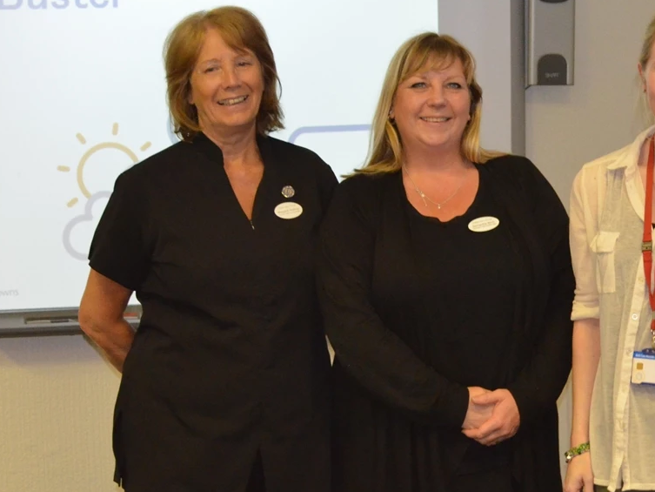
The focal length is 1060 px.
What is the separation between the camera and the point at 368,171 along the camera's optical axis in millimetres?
2240

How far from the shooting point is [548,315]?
2161mm

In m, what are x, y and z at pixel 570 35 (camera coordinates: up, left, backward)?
(0.67, -0.77, -3.26)

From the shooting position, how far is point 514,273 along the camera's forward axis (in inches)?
82.0

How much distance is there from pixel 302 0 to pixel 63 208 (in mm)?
955

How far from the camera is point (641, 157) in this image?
205 centimetres

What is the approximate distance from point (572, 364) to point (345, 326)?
479 mm

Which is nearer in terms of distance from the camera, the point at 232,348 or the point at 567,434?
the point at 232,348

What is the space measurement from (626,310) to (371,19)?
1599 mm

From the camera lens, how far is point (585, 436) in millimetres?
2069

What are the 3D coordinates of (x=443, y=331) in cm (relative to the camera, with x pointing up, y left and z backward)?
(-17, -23, -209)

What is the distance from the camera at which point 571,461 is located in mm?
2091

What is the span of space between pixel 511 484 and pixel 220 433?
59 cm

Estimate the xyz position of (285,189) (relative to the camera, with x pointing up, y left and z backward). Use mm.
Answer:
(119, 85, -2242)

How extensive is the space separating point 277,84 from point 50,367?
1.48 metres

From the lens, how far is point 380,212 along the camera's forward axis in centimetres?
216

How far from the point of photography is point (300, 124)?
3.31 metres

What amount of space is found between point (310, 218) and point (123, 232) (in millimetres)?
378

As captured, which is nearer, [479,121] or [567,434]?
[479,121]

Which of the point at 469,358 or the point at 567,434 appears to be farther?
the point at 567,434

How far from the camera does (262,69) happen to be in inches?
88.9
